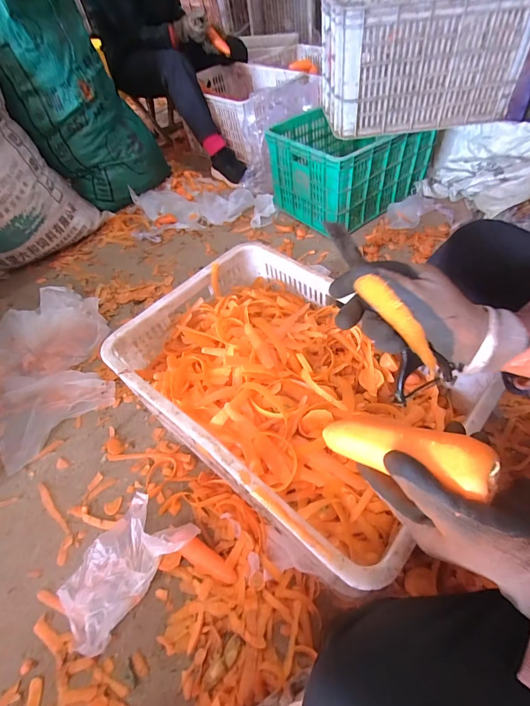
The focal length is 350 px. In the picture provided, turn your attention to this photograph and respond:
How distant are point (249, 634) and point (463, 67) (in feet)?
4.263

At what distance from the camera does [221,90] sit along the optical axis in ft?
5.189

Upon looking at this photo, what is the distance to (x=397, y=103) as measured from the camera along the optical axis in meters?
0.883

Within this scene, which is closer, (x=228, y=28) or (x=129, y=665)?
(x=129, y=665)

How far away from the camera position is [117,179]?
127.9cm

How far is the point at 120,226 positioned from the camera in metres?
1.301

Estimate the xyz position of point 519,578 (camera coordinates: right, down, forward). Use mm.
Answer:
(171, 149, 225)

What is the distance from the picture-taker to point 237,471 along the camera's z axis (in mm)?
426

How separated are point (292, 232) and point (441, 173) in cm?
59.0

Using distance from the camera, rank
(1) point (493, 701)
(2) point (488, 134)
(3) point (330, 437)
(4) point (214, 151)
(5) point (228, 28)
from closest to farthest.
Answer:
(1) point (493, 701)
(3) point (330, 437)
(2) point (488, 134)
(4) point (214, 151)
(5) point (228, 28)

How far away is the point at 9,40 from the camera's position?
96.6 cm

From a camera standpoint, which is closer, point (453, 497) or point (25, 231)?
point (453, 497)

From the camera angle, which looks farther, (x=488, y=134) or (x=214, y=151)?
(x=214, y=151)

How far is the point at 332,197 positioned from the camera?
3.255 ft

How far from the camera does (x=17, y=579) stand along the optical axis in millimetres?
649

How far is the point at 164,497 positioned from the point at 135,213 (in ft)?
3.516

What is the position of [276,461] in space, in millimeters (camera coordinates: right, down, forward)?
(20, 143, 472)

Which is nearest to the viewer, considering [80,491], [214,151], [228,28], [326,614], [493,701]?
[493,701]

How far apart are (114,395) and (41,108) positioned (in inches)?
37.73

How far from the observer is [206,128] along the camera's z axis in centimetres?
132.9

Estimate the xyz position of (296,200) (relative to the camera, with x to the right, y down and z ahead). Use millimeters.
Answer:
(113, -517, 1134)

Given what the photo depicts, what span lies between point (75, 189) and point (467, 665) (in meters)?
1.540

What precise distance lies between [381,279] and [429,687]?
27.6 centimetres
